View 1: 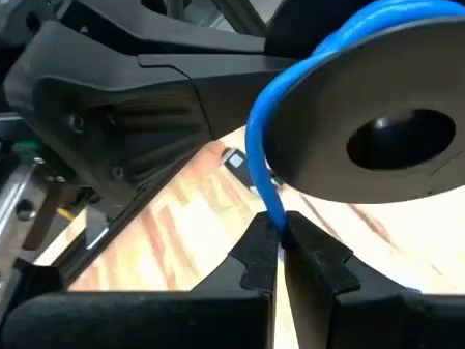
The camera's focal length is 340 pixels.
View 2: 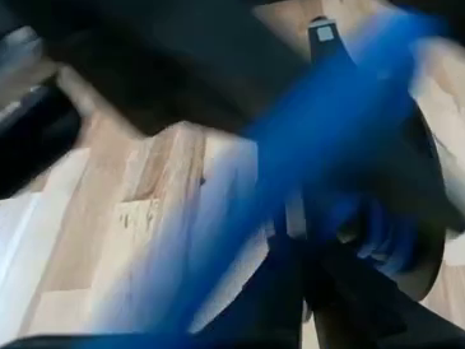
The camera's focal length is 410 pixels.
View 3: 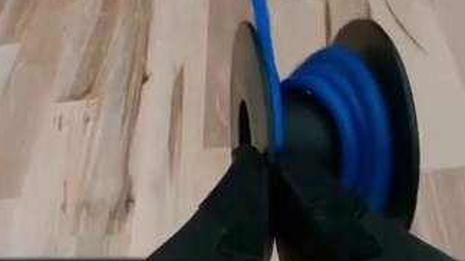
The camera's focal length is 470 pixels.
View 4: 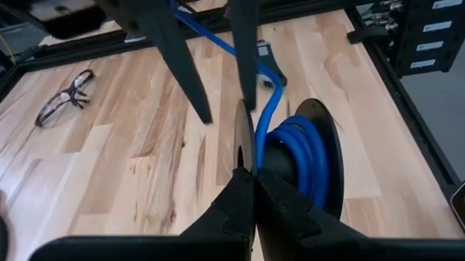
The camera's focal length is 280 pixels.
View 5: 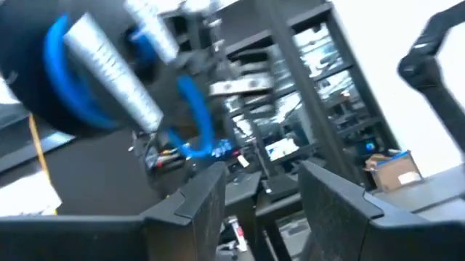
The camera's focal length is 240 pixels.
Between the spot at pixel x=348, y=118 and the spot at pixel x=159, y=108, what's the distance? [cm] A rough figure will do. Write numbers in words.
Three hundred fifty-six centimetres.

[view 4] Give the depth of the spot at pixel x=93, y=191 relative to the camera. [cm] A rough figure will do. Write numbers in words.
Thirty-six centimetres.

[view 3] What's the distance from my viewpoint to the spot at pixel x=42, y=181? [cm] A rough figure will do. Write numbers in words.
Thirty-three centimetres.

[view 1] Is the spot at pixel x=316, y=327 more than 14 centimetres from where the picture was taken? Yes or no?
No.

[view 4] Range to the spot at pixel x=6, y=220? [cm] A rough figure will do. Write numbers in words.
Thirty-six centimetres.

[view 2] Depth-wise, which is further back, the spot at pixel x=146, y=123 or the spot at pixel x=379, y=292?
The spot at pixel x=146, y=123.

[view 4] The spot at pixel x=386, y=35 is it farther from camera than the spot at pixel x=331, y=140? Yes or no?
Yes.

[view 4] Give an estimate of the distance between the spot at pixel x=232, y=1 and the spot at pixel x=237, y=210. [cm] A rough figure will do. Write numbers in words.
Ten centimetres.

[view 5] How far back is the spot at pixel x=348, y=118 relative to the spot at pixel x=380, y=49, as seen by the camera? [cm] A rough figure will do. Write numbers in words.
Sixty-five centimetres.

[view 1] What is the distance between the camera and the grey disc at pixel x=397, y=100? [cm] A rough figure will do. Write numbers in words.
Seven centimetres.

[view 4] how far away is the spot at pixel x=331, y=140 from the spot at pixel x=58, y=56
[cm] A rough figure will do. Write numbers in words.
Sixty-eight centimetres.

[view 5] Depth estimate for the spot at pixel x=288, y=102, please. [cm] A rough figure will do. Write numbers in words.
Three hundred thirty-five centimetres.

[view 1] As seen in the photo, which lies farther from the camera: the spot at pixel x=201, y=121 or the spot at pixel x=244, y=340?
The spot at pixel x=201, y=121.

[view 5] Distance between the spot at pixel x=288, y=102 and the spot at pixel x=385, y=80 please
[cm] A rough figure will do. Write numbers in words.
One hundred twenty centimetres.

